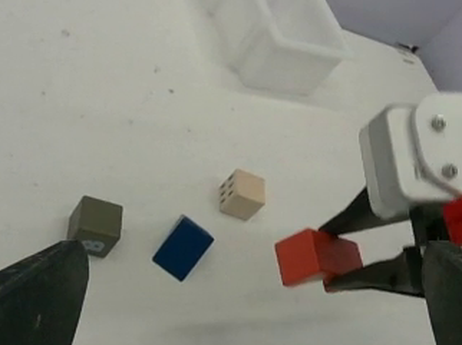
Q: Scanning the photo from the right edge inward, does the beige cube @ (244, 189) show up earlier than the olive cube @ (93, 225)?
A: yes
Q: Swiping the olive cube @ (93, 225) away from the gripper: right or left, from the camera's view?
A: left
